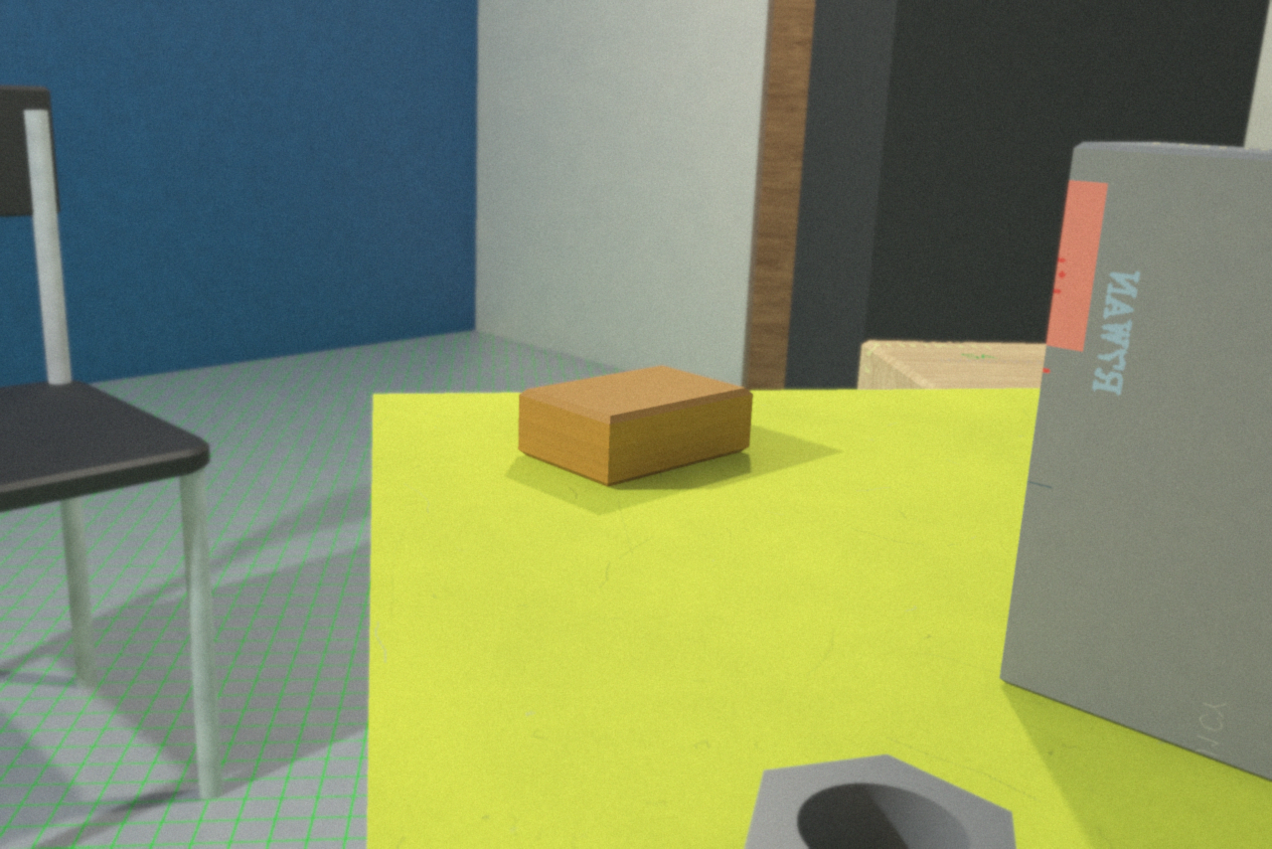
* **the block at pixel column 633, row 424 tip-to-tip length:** 2.2in
